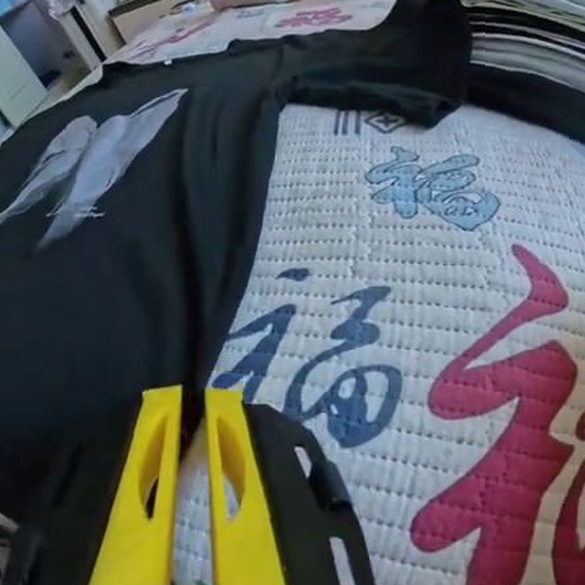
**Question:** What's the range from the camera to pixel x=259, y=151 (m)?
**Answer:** Roughly 0.286 meters.

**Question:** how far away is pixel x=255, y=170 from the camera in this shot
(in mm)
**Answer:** Roughly 275 millimeters.

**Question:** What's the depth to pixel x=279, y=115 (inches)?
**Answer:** 12.7 inches or so.

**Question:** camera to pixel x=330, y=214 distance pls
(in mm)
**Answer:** Approximately 241 millimeters.

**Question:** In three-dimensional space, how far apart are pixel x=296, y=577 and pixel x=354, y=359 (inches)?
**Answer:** Close to 4.9 inches.

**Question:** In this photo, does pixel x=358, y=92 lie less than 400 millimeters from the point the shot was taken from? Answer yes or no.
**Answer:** Yes

